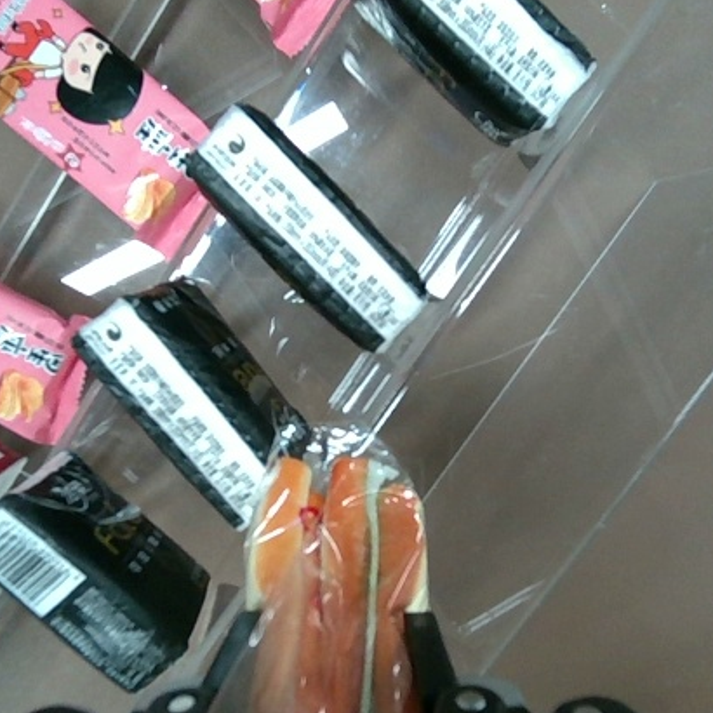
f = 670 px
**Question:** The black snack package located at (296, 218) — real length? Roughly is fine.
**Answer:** 7 cm

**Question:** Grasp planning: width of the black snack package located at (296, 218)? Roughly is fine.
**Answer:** 3 cm

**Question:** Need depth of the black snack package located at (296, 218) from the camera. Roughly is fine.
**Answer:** 18 cm

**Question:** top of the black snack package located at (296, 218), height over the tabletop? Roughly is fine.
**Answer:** 14 cm

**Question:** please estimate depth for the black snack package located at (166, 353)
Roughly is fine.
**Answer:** 19 cm

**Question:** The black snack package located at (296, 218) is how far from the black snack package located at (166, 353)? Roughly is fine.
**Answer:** 5 cm

